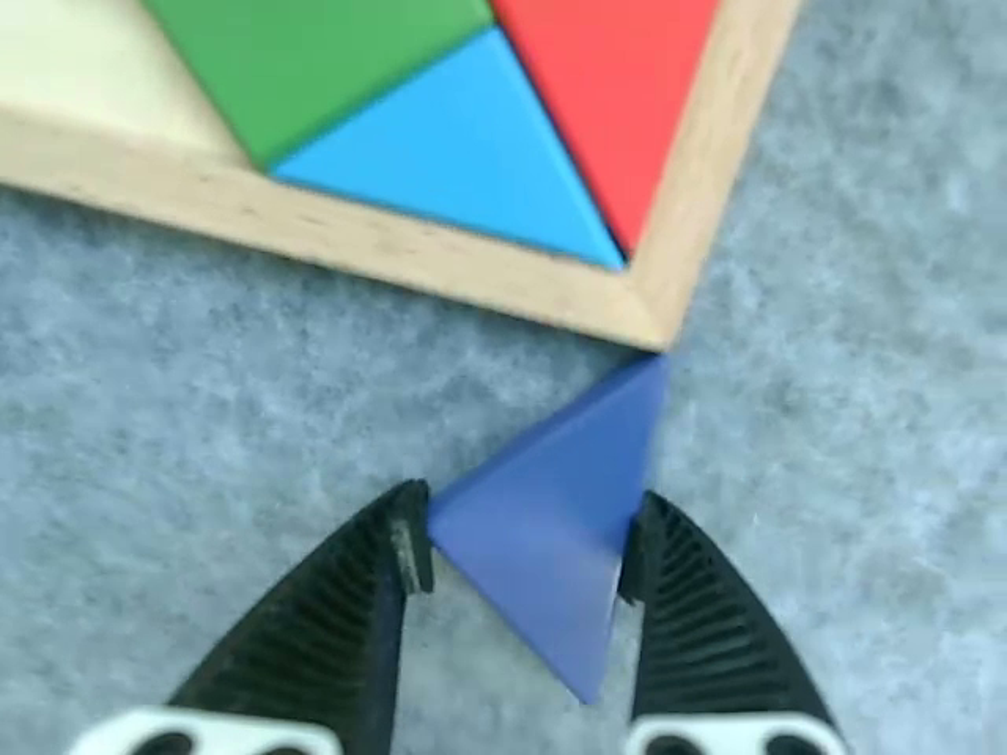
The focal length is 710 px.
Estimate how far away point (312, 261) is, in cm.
10.4
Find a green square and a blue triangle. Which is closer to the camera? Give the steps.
Green square: at (285, 66), depth ≈ 8.5 cm
Blue triangle: at (532, 526), depth ≈ 10.9 cm
Compare the depths: 8.5 < 10.9
Answer: green square
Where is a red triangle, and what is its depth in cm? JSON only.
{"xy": [609, 63], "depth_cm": 8.5}
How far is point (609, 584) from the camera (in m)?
0.11
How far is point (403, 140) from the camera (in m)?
0.09
